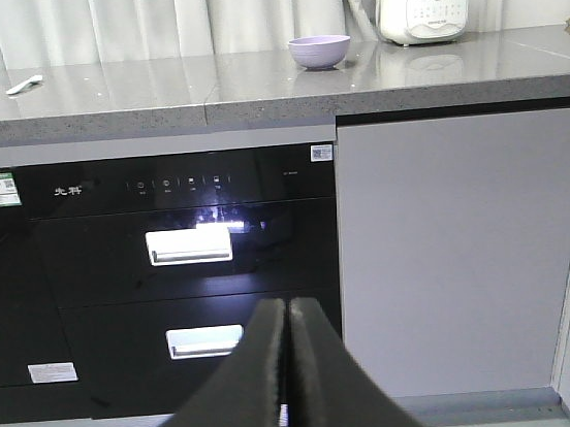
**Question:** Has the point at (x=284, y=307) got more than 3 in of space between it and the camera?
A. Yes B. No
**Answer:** A

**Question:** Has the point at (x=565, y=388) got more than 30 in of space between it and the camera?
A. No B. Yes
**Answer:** B

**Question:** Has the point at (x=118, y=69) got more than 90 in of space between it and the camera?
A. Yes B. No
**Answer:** B

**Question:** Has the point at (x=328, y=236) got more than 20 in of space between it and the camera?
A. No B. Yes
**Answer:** B

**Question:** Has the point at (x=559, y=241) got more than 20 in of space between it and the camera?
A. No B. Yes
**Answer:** B

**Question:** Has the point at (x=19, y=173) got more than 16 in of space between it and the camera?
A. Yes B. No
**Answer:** A

